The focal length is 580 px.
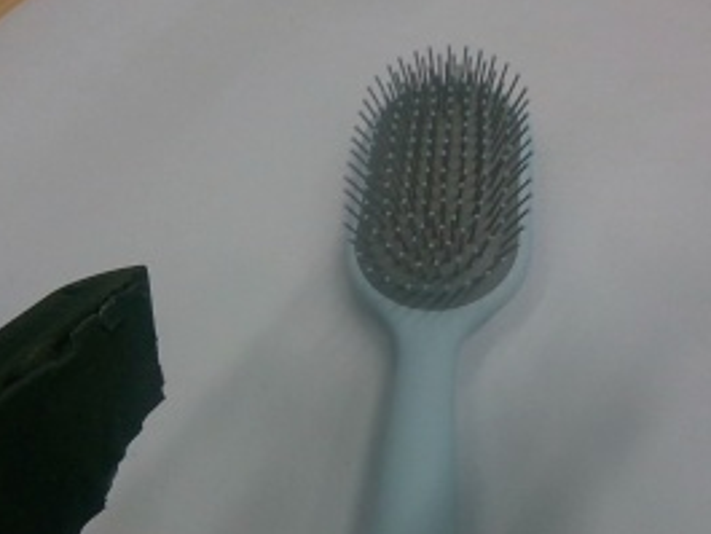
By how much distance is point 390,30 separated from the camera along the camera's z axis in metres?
0.30

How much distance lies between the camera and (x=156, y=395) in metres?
0.09

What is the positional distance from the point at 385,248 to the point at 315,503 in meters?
0.09

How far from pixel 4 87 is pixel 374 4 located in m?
0.21

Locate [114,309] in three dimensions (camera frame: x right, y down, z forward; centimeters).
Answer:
(-3.3, 0.6, 8.1)

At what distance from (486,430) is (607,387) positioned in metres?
0.05

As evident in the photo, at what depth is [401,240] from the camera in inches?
8.36

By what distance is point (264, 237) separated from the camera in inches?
10.10

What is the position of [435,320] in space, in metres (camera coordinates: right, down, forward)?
(0.028, 0.019, 0.203)

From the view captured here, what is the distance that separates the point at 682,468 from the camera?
0.609 feet

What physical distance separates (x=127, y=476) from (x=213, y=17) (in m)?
0.24

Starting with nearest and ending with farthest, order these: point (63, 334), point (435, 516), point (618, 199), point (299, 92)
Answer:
1. point (63, 334)
2. point (435, 516)
3. point (618, 199)
4. point (299, 92)

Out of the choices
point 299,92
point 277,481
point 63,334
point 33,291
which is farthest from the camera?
point 299,92

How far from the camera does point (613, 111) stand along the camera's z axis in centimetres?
25.2

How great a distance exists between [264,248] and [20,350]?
187 mm

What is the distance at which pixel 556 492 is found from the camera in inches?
7.47

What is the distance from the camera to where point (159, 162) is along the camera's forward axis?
0.942 feet

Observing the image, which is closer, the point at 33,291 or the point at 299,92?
the point at 33,291

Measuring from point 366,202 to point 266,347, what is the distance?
7.0 cm

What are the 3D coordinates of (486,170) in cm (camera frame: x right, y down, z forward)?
(5.0, -3.7, 21.9)

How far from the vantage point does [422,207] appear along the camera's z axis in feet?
0.70

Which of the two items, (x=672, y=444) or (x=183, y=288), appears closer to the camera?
(x=672, y=444)

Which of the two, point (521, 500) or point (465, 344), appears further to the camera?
point (465, 344)
